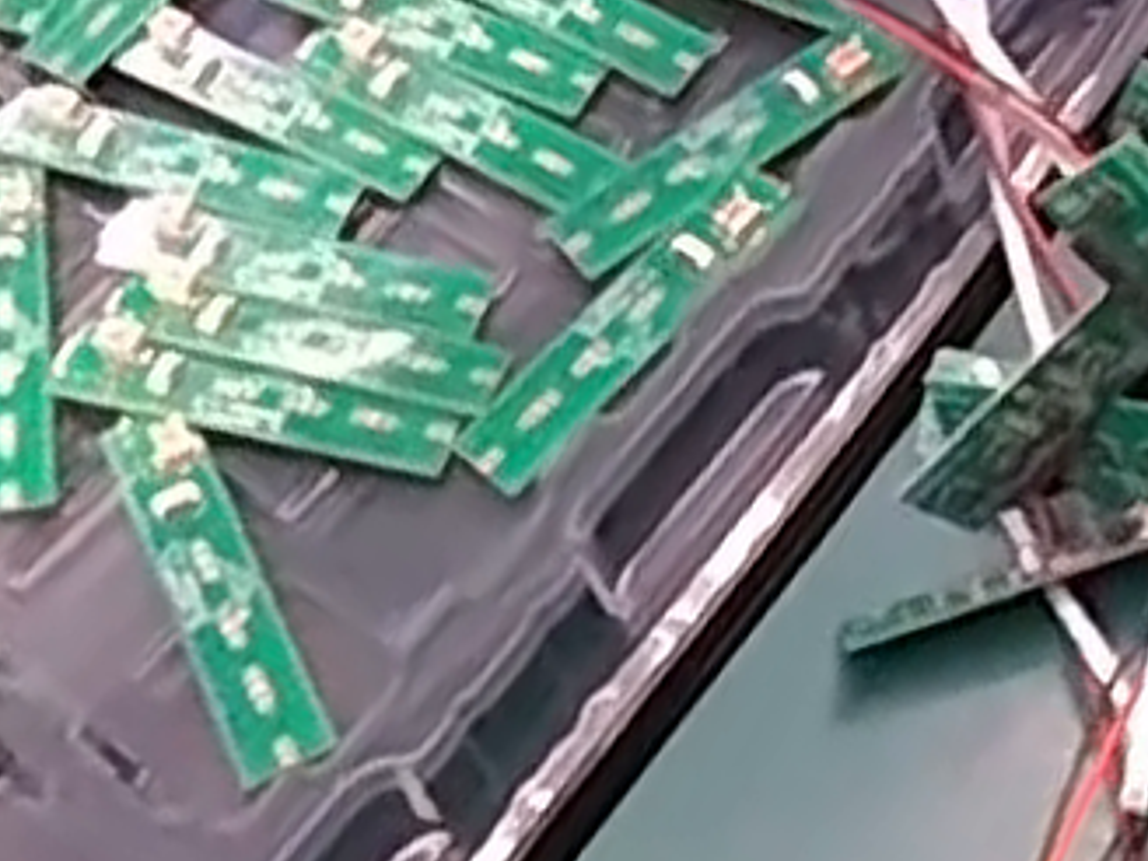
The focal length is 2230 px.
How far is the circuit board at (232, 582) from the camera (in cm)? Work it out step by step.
Edge pixels: (137, 415), (292, 772)
Real size ≈ 7.3 cm
Size in the image = √((292 − 137)² + (772 − 415)²) = 389 px
Depth = focal length × real size / size in the image = 2230 × 7.3 / 389 = 41.8 cm
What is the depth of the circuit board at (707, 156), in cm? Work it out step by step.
Edge pixels: (562, 256), (881, 44)
Real size ≈ 8.0 cm
Size in the image = √((881 − 562)² + (256 − 44)²) = 383 px
Depth = focal length × real size / size in the image = 2230 × 8.0 / 383 = 46.6 cm
